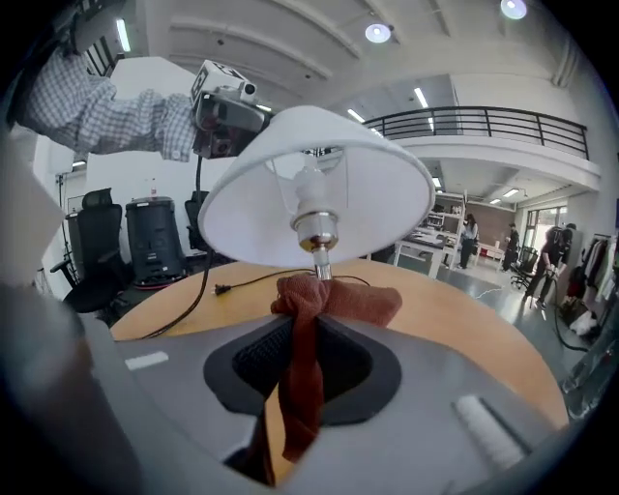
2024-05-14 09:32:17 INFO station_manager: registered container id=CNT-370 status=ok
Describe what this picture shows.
A wide-angle view from a gripper shows a reddish-brown cloth in its jaws in front of a white-shaded lamp on a round wooden table, with a large workspace and a few people in the background.
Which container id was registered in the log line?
The registered container id was CNT-370.
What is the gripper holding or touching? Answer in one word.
Cloth
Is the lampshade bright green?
No, the lampshade is white.
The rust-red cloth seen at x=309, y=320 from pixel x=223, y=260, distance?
roughly 227.6 cm
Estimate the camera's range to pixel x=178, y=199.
153.7 cm or so.
